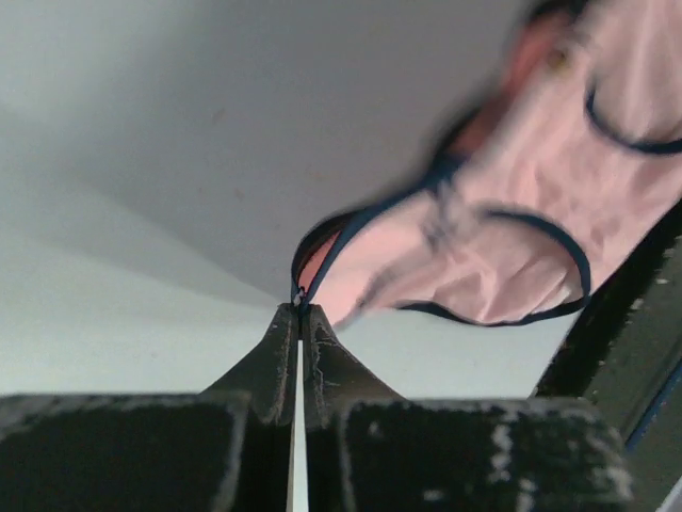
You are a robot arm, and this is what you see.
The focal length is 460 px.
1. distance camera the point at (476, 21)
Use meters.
0.231 m or so.
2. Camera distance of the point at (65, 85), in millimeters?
Estimated at 189 mm.
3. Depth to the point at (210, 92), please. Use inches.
It's roughly 8.1 in from the lens.
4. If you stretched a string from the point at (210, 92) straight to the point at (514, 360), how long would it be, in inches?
approx 9.2 in
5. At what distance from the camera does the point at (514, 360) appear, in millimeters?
It's roughly 291 mm from the lens.
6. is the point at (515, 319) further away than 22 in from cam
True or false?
False
